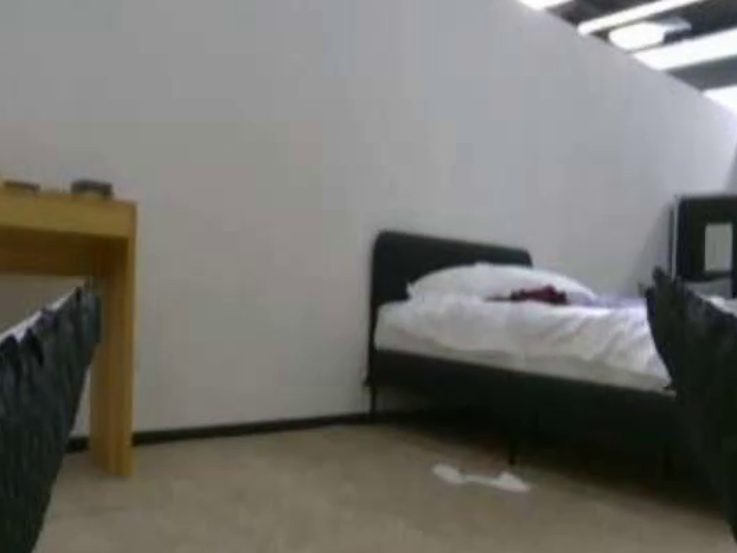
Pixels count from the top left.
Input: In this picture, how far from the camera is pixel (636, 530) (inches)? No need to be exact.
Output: about 91 inches
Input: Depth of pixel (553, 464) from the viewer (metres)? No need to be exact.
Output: about 3.10 metres
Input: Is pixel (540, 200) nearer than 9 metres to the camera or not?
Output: yes
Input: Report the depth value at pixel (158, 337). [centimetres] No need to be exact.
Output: about 299 centimetres
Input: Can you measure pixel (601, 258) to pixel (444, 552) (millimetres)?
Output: about 3789 millimetres
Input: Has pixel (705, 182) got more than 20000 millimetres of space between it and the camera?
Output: no
